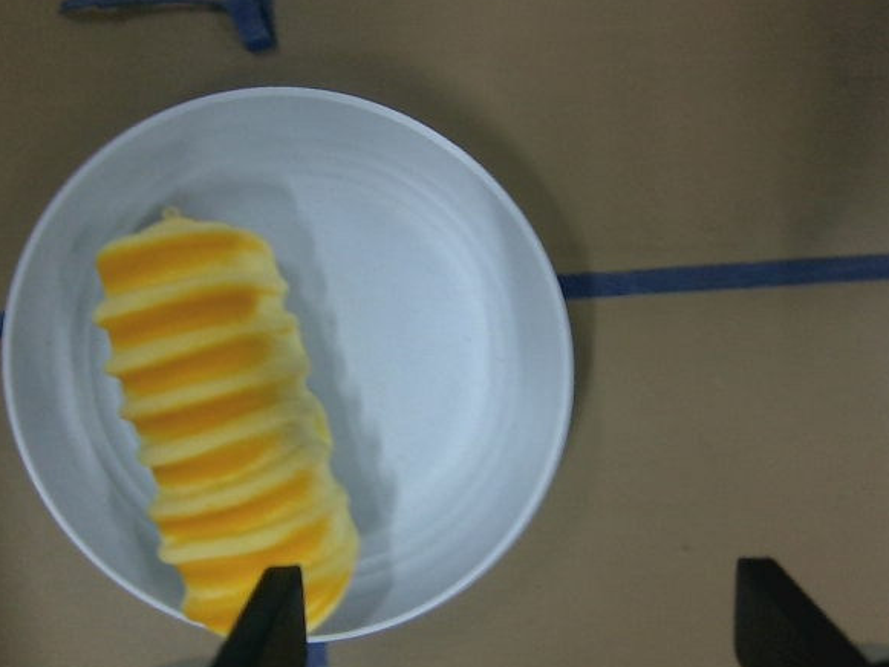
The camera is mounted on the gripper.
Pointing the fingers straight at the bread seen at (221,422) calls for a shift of 8.9 centimeters to the left and 1.8 centimeters up.
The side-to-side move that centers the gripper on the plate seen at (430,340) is 2.4 centimeters to the left.
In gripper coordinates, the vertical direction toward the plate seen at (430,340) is up.
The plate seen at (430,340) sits 27.2 centimeters from the camera.
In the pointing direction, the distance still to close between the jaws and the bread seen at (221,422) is 7.1 centimeters.
